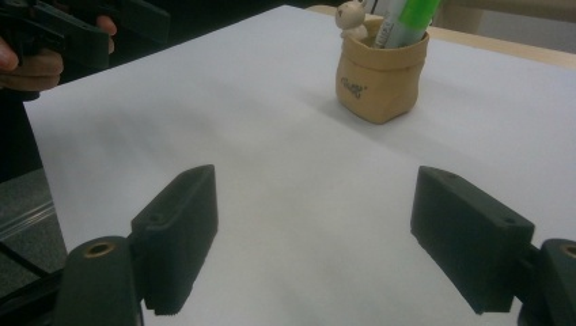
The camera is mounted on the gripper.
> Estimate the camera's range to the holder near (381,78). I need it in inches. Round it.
about 10 inches
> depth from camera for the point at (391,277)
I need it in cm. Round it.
about 18 centimetres
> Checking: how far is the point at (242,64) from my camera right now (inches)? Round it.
about 17 inches
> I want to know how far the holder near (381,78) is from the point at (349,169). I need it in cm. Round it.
about 9 centimetres
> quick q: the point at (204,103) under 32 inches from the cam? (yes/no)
yes
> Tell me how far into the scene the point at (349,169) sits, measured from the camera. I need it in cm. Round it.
about 25 centimetres
